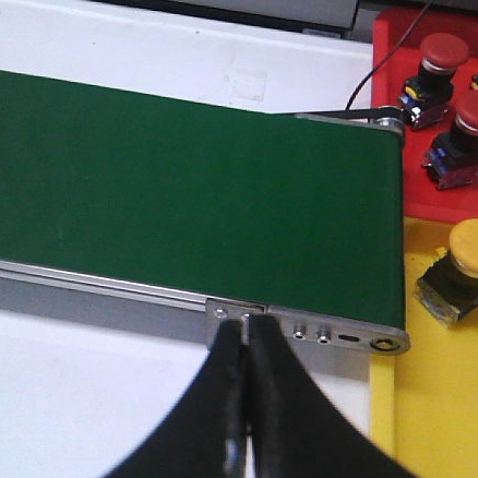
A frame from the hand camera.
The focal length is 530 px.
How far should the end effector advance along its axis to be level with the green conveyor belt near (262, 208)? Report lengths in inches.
Around 8.5in.
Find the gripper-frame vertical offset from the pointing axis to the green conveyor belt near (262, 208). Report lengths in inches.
Down by 1.7in.
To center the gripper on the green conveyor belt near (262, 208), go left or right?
Right.
